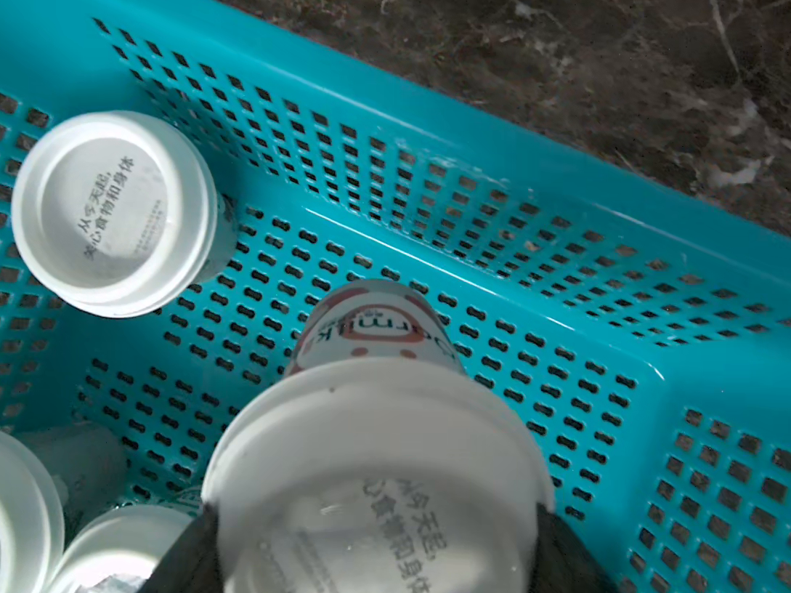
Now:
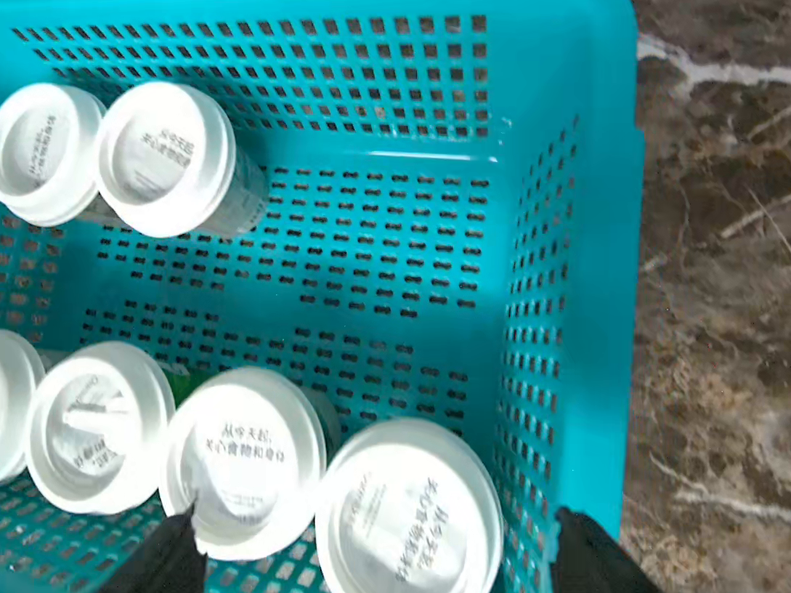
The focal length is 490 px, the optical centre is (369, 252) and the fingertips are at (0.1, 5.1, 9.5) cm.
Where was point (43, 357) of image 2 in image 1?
[57, 486]
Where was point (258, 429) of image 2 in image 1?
out of view
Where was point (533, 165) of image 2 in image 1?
[725, 432]
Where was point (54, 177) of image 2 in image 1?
[122, 258]
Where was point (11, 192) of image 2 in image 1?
[52, 263]
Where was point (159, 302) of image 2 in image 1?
[197, 385]
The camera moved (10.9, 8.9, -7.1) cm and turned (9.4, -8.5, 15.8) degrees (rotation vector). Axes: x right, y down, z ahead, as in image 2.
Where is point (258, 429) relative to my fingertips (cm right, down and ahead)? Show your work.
In image 1: out of view, so can't triangulate
Depth by eye ≈ 20.5 cm
Right of the camera ≈ -4.6 cm
Down from the camera ≈ 6.9 cm
Offset = (right, down, depth) - fingertips = (-4.6, 6.9, 20.5) - (0.1, 5.1, 9.5) = (-4.7, 1.8, 11.0) cm
If I closed now, would that point be between the fingertips? no
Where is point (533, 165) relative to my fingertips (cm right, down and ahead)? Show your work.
In image 1: (725, 432)
Lens distortion: small
Corrected for the turn = (725, 432) rotated by (-9.4, 8.5, -15.8) degrees = (939, 422)
Disparity in x = 939 - 533 = 406 px
Pixels from centre = 939 - 369 = 570 px
Depth = (focal length × move right - pixels from centre × move ahead) / disparity = (490 × 10.9 - 570 × (-7.1)) / 406 = (5341 - (-4047)) / 406 = 9388 / 406 = 23.1 cm
Right of the camera ≈ 7.7 cm
Down from the camera ≈ -3.8 cm
Offset = (right, down, depth) - fingertips = (7.7, -3.8, 23.1) - (0.1, 5.1, 9.5) = (7.6, -8.9, 13.6) cm
If I closed now, would that point be between the fingertips? no
